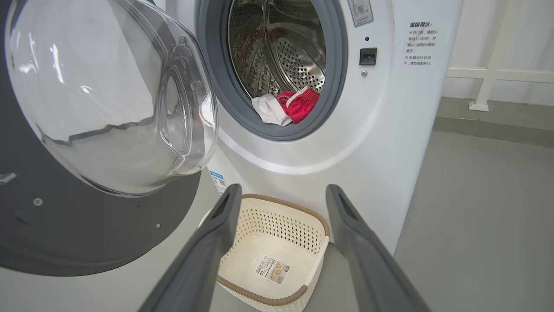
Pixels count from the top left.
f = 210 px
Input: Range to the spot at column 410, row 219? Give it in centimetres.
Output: 64.7
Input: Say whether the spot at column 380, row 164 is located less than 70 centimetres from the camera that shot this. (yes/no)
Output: yes
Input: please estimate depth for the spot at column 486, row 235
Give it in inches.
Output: 22.4
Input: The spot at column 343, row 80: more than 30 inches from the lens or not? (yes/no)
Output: no
